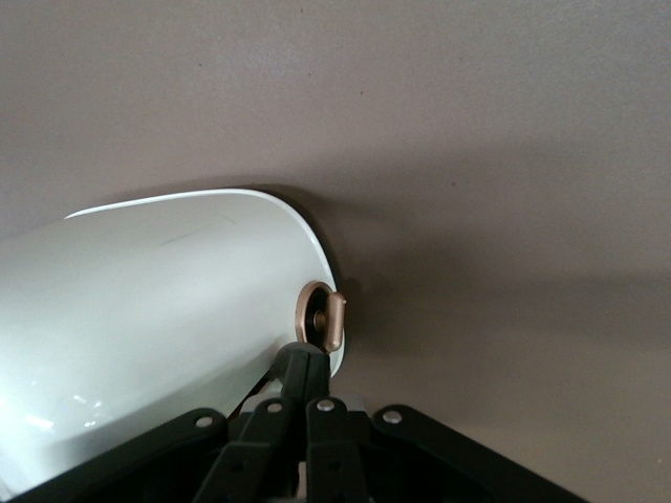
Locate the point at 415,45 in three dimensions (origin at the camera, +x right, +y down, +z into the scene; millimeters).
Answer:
(34, -93, 181)

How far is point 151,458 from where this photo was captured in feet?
0.294

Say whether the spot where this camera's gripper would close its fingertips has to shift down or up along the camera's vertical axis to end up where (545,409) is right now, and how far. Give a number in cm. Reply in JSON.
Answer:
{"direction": "down", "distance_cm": 3.3}

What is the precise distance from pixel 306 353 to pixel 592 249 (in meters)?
0.138

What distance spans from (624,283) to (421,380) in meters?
0.119

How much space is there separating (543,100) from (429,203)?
6.7cm

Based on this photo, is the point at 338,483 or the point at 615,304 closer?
the point at 338,483

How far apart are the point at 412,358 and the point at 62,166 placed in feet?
0.915

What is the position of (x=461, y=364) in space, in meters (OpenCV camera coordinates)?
(0.069, 0.064, 0.229)

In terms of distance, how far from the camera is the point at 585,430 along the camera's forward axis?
216 millimetres

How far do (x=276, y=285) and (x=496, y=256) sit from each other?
0.359ft

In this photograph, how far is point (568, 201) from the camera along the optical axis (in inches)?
7.12

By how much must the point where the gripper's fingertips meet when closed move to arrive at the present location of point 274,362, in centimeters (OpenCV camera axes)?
(-1.7, -0.9, 0.9)

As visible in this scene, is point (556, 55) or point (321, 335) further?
point (321, 335)

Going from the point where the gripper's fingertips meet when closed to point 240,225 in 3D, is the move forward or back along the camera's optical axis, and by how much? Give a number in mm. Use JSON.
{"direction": "forward", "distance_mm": 29}

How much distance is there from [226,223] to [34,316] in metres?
0.082

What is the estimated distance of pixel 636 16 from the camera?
5.95 inches

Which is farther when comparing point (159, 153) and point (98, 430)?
point (159, 153)

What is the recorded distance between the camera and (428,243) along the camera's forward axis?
8.33 inches

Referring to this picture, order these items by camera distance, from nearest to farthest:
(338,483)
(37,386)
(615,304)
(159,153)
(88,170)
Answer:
1. (338,483)
2. (37,386)
3. (615,304)
4. (159,153)
5. (88,170)

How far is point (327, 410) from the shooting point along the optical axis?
0.110 meters

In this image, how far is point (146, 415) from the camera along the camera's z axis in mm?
119

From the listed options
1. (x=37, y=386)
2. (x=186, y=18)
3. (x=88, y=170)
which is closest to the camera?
(x=37, y=386)

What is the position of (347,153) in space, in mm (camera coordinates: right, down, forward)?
(4, -51, 210)

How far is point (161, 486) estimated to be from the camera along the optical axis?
3.48 inches

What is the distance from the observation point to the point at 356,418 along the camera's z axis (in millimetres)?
107

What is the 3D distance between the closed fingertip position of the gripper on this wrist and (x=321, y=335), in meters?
0.046
